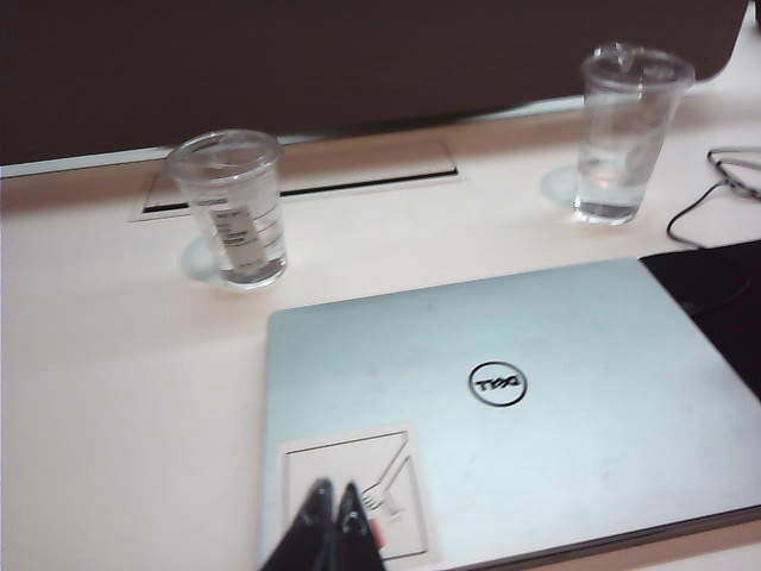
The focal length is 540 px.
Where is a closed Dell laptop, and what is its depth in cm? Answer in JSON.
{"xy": [513, 403], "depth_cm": 36.4}
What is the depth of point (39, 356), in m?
0.457
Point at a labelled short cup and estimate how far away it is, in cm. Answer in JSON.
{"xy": [230, 208], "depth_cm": 44.6}
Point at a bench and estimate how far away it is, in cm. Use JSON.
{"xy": [107, 393], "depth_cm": 42.0}
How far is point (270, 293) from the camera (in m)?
0.504
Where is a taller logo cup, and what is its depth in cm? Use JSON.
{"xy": [623, 132], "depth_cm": 48.7}
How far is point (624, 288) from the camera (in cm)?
44.8
